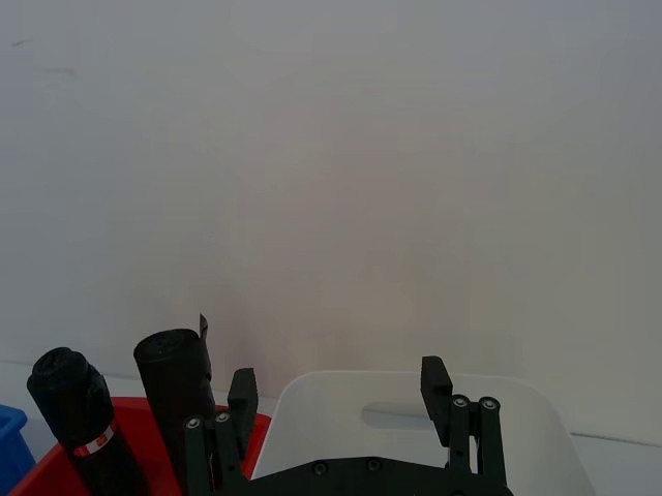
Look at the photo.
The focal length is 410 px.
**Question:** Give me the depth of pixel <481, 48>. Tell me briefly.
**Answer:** Estimated at 10.5 in.

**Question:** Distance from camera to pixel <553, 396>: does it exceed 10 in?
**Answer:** yes

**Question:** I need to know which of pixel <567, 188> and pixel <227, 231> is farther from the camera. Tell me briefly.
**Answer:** Pixel <227, 231> is farther.

